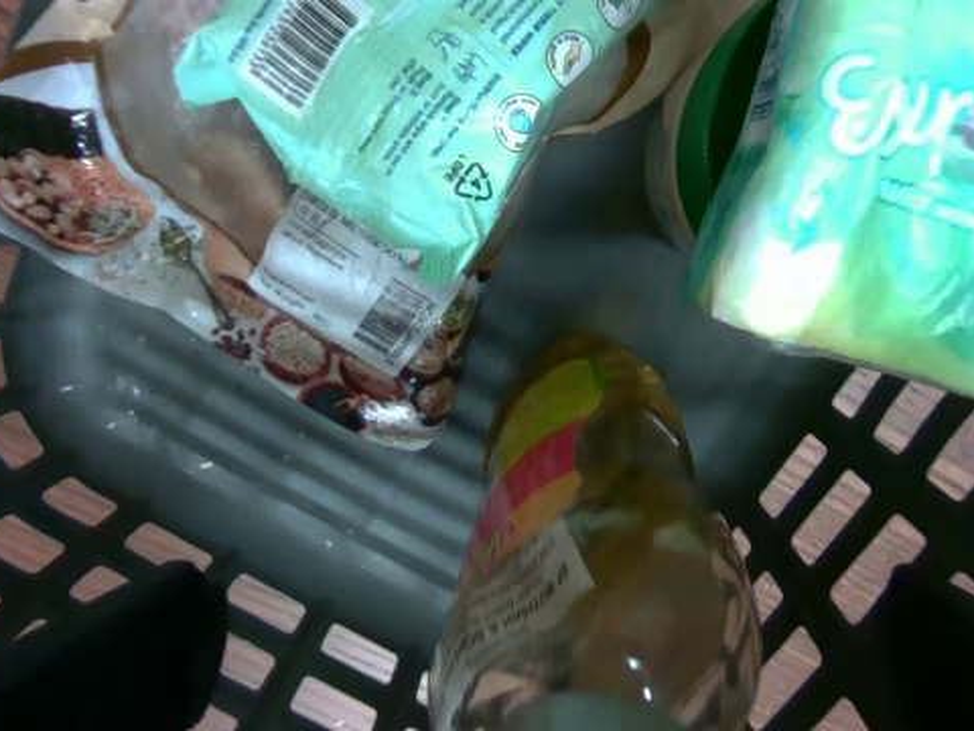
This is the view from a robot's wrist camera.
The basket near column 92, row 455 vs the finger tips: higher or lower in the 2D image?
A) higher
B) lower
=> A
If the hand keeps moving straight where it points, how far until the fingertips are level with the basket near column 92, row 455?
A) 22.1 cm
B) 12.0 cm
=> B
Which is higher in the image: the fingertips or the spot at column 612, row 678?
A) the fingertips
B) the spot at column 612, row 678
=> A
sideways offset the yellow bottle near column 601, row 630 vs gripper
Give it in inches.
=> right by 0.4 in
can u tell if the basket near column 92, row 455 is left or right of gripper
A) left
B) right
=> A
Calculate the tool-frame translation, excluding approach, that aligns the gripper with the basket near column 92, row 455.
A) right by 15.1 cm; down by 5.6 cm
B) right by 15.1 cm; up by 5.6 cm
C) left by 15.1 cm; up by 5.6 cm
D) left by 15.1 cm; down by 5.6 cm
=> D
